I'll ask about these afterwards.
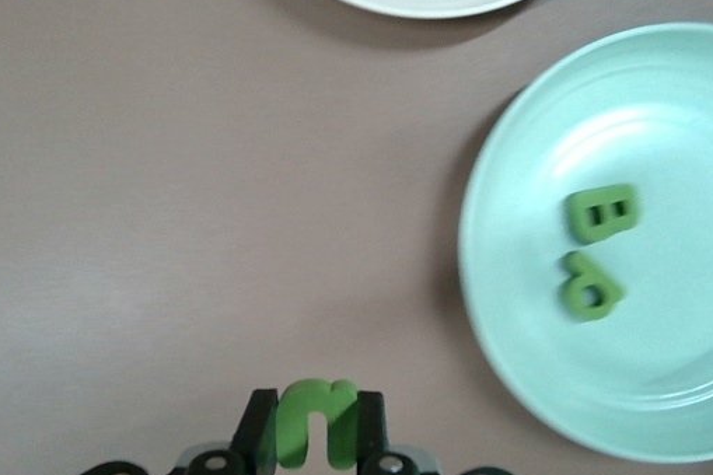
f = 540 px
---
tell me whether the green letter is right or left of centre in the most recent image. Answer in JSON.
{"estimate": "right"}
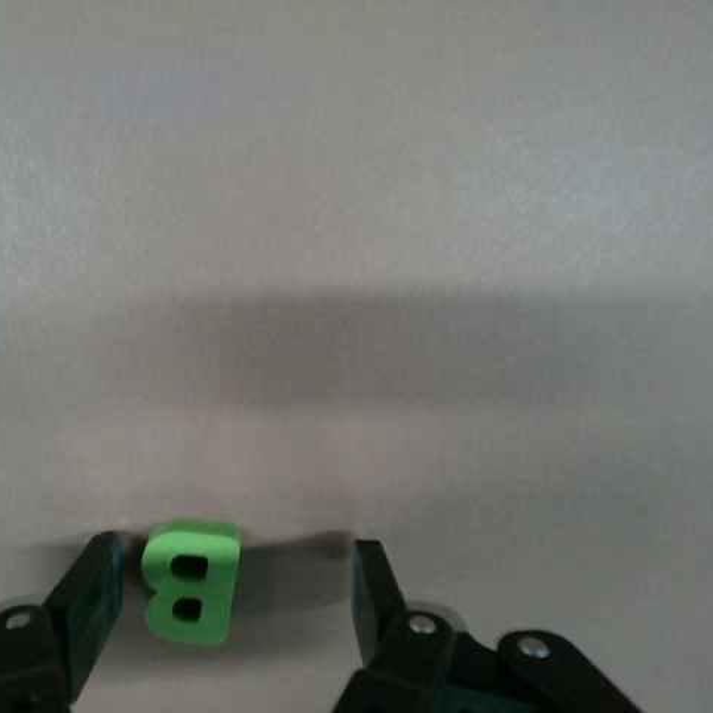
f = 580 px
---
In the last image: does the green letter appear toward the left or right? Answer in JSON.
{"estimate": "left"}
